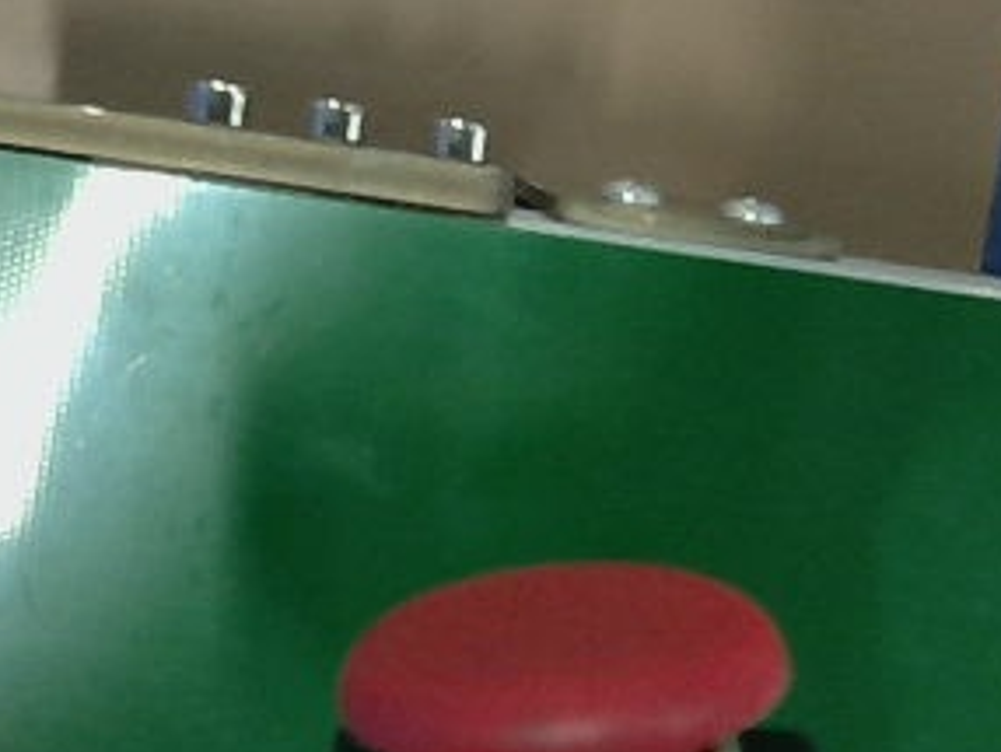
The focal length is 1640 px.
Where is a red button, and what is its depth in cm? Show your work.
Location: (558, 666)
Edge pixels: (341, 687), (789, 687)
Apparent size = 789 - 341 = 448 px
True size ≈ 4.0 cm
Depth = focal length × true size / apparent size = 1640 × 4.0 / 448 = 14.6 cm
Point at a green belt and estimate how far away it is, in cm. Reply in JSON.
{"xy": [12, 379], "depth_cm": 19.8}
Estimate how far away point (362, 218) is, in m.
0.198
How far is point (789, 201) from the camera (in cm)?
26.9
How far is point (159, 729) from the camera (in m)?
0.203
